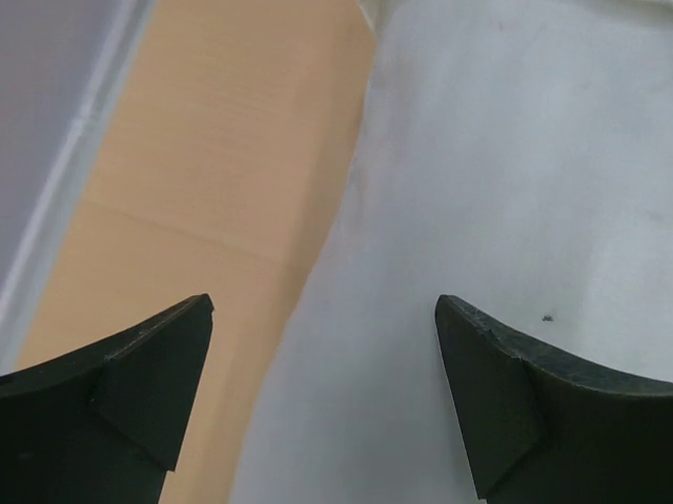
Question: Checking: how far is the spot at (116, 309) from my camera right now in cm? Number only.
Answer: 31.0

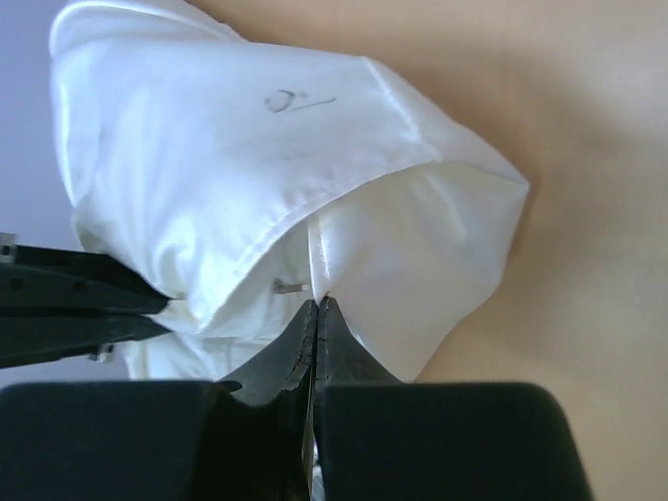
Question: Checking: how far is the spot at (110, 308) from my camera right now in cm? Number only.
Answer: 24.7

